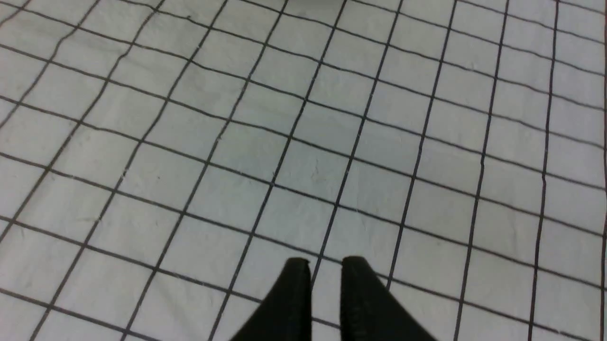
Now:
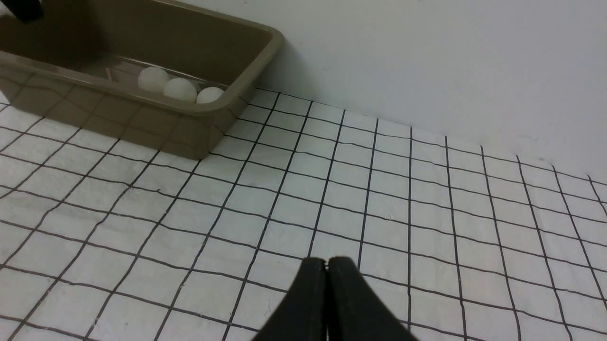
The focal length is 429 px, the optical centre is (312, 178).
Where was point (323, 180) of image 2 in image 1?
[392, 12]
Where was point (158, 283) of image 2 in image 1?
[192, 134]
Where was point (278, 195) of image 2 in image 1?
[333, 31]
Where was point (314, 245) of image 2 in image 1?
[374, 99]
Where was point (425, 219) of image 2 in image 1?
[516, 71]
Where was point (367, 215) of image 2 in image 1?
[443, 63]
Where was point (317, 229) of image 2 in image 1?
[379, 79]
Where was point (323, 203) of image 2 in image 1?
[389, 45]
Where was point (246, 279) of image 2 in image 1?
[292, 136]
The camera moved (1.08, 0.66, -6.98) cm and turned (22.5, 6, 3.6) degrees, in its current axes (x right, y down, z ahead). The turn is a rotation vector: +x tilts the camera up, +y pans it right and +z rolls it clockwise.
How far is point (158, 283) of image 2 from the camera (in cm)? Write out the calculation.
In image 1: (192, 134)
Lens distortion: small
With the camera's turn undone = (192, 134) rotated by (-22.5, -6, -3.6) degrees = (138, 318)
Parallax in y = 318 - 283 = 35 px
Pixels from centre = 318 - 178 = 140 px
Depth = (focal length * move down - pixels from centre * move ahead) / parallax = (429 * 0.66 - 140 * (-6.98)) / 35 = (283.14 - (-977.2)) / 35 = 1260.34 / 35 = 36.0 cm
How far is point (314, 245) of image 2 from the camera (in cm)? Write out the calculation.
In image 1: (374, 99)
Lens distortion: small
With the camera's turn undone = (374, 99) rotated by (-22.5, -6, -3.6) degrees = (329, 267)
Parallax in y = 267 - 245 = 22 px
Pixels from centre = 267 - 178 = 89 px
Depth = (focal length * move down - pixels from centre * move ahead) / parallax = (429 * 0.66 - 89 * (-6.98)) / 22 = (283.14 - (-621.22)) / 22 = 904.36 / 22 = 41.1 cm
